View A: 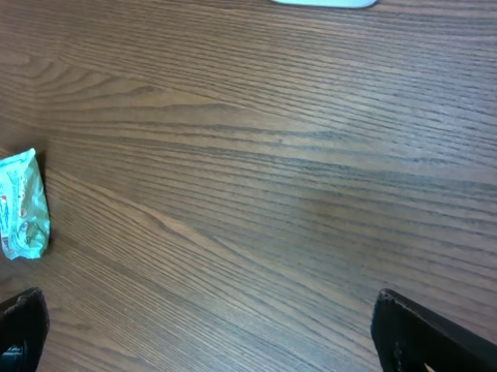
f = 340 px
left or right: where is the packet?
left
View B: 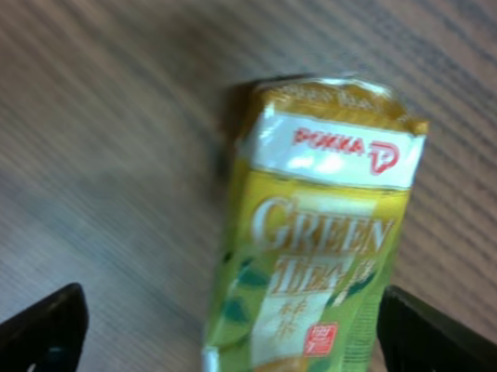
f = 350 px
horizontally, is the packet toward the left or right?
right
